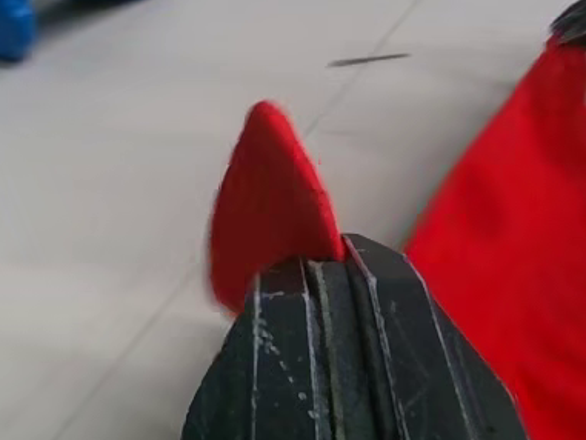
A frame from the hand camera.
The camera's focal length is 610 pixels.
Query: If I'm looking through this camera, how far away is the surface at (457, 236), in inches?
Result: Roughly 10.8 inches
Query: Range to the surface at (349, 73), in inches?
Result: Roughly 18.3 inches
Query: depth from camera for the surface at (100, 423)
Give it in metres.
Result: Roughly 0.211 metres
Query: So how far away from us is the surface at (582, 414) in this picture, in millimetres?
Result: Roughly 207 millimetres
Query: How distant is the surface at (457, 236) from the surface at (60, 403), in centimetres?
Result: Roughly 17.9 centimetres
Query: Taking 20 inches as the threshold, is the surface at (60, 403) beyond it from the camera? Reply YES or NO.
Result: NO
